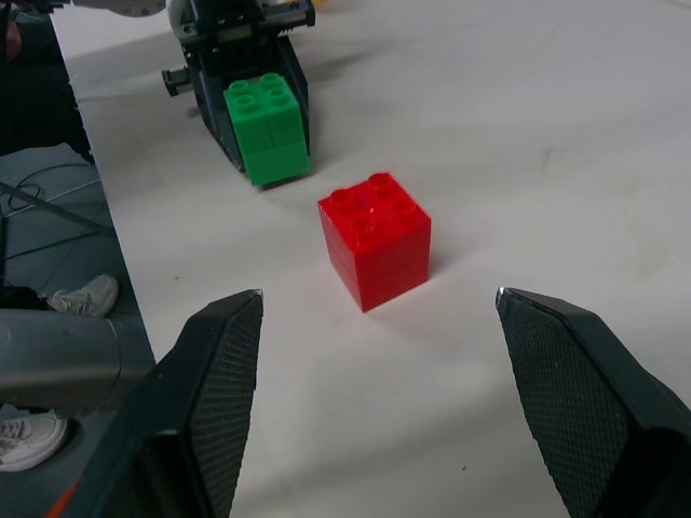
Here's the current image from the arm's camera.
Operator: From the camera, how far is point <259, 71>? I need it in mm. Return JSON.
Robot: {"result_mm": 244}
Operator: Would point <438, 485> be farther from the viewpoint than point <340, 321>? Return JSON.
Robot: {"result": false}
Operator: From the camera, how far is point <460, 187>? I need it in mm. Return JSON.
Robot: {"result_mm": 197}
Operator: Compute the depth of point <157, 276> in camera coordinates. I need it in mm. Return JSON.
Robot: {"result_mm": 188}
